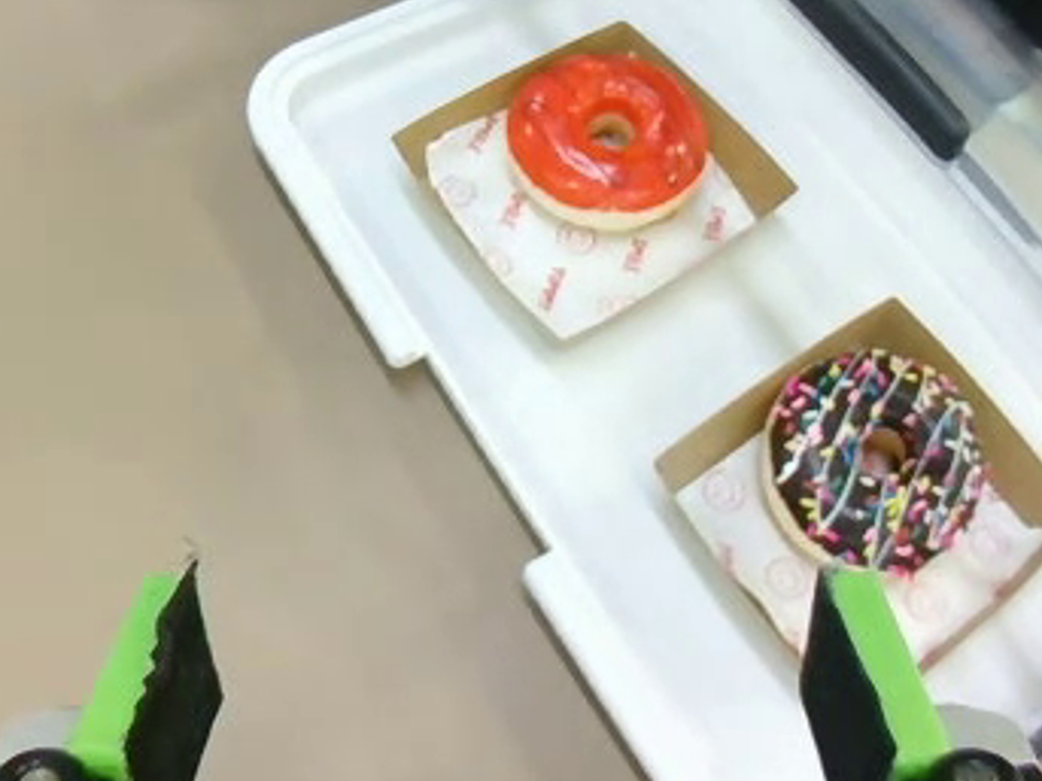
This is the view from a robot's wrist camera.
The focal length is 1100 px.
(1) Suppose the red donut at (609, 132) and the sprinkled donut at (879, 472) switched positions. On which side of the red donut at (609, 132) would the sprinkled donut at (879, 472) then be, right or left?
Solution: Left
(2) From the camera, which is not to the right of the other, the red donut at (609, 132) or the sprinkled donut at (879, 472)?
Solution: The red donut
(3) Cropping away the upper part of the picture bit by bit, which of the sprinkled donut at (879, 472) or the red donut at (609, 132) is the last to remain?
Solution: The sprinkled donut
